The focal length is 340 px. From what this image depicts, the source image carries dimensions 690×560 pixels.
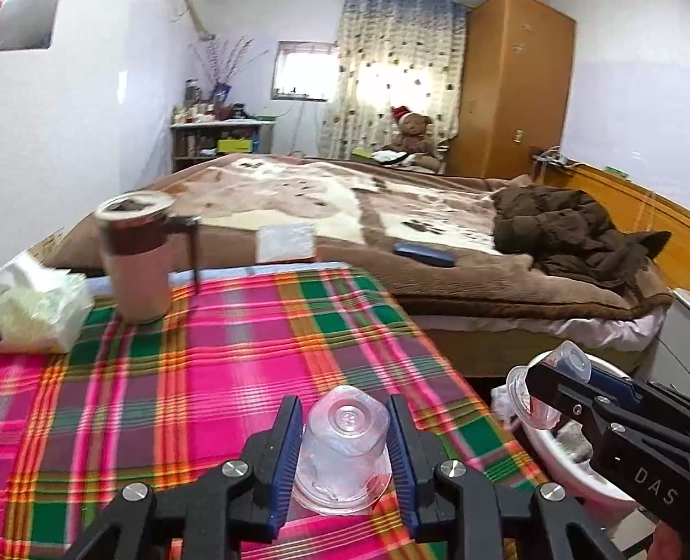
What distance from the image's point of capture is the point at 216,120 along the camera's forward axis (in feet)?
7.23

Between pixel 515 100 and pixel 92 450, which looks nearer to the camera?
pixel 92 450

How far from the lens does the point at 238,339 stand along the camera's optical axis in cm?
33.5

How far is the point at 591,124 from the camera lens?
146.3 centimetres

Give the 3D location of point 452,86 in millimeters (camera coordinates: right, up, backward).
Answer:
(829, 1539, -2253)

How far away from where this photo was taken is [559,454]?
0.763 ft

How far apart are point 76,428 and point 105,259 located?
17.7cm

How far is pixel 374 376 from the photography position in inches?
12.18

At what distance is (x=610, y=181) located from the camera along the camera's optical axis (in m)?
1.27

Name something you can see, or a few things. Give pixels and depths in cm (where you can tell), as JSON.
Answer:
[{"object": "bed", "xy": [402, 226], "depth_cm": 97.0}, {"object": "brown lidded mug", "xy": [136, 264], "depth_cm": 29.9}, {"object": "wardrobe", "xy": [512, 84], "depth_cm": 165.0}, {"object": "plaid tablecloth", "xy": [216, 357], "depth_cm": 30.4}, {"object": "crumpled clear plastic cup", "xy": [342, 453]}, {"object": "tissue pack", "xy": [38, 316]}]

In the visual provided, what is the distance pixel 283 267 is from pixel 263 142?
7.045ft

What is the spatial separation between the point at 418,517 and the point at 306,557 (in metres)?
0.15

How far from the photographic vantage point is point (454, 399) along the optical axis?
29.1 cm

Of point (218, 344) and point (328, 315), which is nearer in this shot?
point (218, 344)

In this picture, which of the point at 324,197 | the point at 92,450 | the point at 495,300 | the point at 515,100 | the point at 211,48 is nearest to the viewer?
the point at 92,450

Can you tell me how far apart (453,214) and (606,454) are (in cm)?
125.3

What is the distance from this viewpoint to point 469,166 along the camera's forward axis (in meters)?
2.15

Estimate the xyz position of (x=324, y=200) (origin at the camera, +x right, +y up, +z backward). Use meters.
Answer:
(-0.065, 0.258, -1.079)
